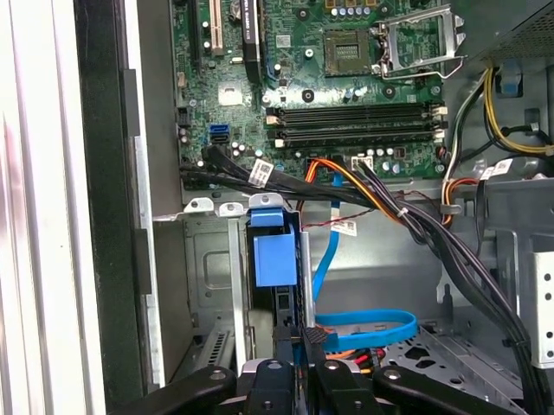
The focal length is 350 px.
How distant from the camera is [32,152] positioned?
331 mm

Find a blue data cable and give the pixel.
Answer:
[367, 338]

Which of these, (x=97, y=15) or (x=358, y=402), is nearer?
(x=358, y=402)

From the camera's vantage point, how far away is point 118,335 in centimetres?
16.0

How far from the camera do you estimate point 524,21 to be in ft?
0.736

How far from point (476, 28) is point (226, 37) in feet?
0.686

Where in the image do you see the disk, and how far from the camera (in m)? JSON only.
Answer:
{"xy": [273, 260], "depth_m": 0.176}

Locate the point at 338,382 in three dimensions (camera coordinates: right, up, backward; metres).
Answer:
(0.019, -0.052, -0.103)

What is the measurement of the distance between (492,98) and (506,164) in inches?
4.89

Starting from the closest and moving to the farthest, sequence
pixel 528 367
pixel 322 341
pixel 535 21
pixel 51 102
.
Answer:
pixel 322 341
pixel 528 367
pixel 535 21
pixel 51 102

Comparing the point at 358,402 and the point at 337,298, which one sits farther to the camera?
the point at 337,298

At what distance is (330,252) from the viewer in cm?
26.5

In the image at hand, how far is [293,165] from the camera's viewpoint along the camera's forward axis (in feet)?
1.031

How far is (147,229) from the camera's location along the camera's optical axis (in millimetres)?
165

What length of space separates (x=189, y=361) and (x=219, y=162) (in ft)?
0.533

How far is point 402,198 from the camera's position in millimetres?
323

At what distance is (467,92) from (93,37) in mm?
318

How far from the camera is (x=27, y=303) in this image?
33.4 centimetres

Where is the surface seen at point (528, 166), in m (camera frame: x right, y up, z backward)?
(0.243, 0.043, -0.325)
